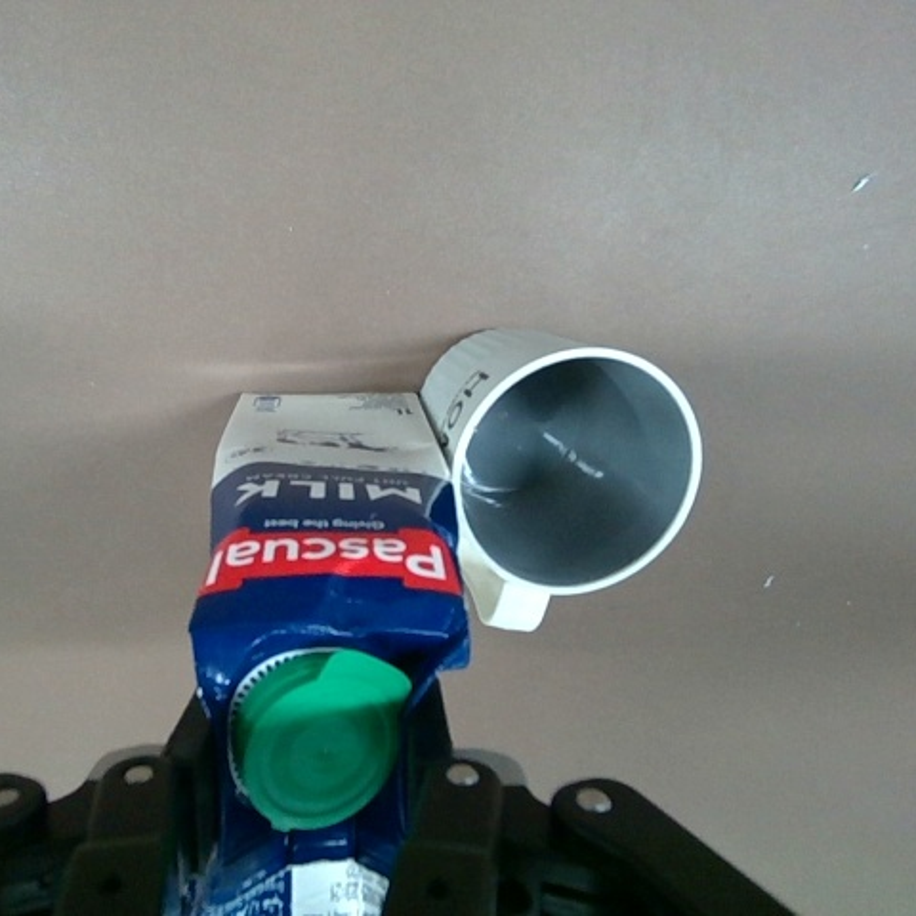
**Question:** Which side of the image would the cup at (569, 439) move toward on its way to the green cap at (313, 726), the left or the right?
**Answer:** left

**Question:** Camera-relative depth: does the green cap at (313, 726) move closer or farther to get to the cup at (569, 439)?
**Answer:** farther

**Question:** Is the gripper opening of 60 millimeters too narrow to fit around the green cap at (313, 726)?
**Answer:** no

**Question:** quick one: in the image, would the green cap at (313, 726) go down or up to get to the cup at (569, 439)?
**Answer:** up

